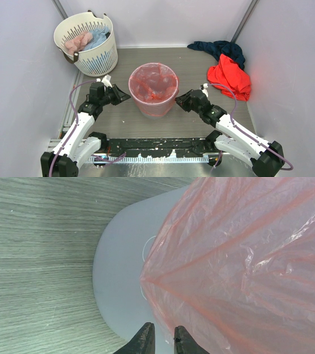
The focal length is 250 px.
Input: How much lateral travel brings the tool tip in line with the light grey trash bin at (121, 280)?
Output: Left 4.1 centimeters
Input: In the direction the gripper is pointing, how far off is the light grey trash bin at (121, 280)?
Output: 7.7 centimeters
